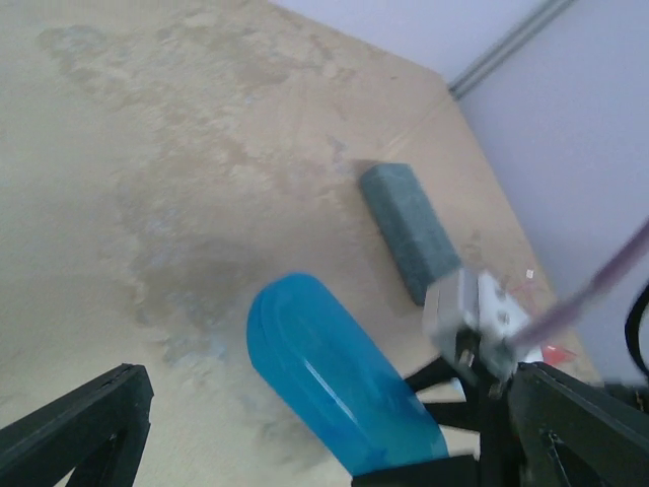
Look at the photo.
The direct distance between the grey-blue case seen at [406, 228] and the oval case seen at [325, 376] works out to 241 mm.
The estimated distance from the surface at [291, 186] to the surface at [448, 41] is 504 mm.
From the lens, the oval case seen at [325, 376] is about 202 mm away.
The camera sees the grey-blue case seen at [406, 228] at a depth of 411 mm.
